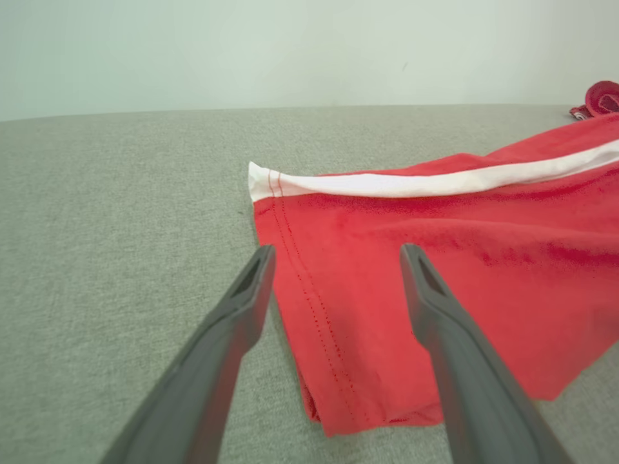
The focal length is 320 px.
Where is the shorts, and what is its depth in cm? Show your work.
Position in the image: (469, 258)
Opposite edges: (490, 153), (547, 400)
Apparent span = sqrt((547 - 490)^2 + (400 - 153)^2) = 253 px
Real span: about 14.6 cm
Depth = focal length * real span / apparent span = 320 * 14.6 / 253 = 18.5 cm
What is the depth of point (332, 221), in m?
0.181
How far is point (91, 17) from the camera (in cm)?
33.8
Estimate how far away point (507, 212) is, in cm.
20.1
